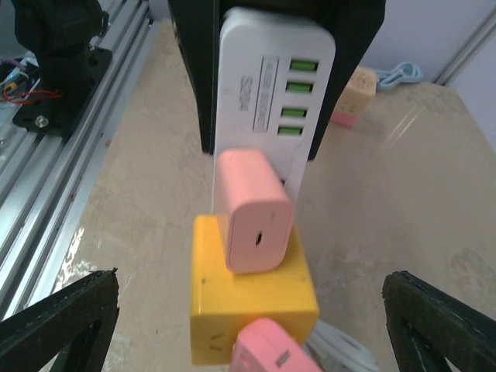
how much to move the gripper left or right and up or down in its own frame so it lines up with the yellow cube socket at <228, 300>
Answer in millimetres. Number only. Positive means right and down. -10, 31
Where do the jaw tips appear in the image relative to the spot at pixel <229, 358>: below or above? above
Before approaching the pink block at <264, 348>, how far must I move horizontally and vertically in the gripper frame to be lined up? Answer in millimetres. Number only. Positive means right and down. 6, 37
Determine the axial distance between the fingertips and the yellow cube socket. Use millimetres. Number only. 25
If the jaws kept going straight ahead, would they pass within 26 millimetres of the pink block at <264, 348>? no
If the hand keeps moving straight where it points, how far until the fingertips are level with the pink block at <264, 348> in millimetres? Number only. 6
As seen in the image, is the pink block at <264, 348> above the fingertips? no
